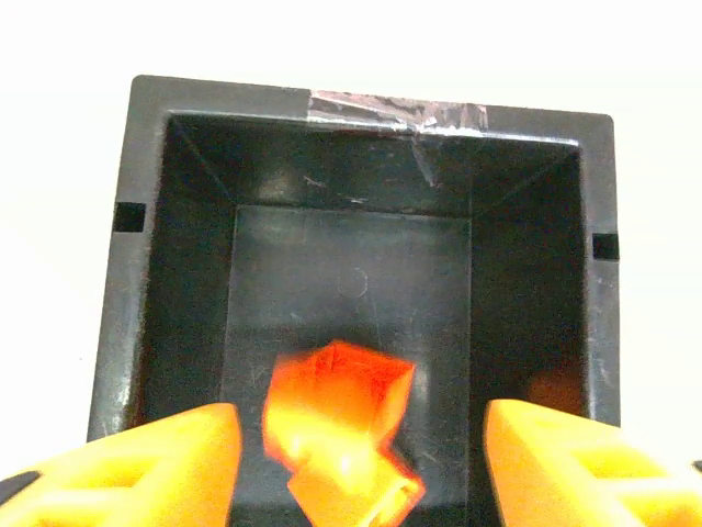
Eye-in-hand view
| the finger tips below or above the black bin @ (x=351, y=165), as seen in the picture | below |
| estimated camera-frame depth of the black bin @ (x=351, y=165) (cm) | 12.5 |
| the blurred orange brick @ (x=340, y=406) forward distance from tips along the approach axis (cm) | 2.8 |
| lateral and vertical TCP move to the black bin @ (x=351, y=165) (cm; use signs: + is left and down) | [0.3, -4.3] |
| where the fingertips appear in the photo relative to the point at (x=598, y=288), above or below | below |
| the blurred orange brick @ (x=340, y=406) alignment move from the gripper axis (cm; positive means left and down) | [0.6, 2.3] |
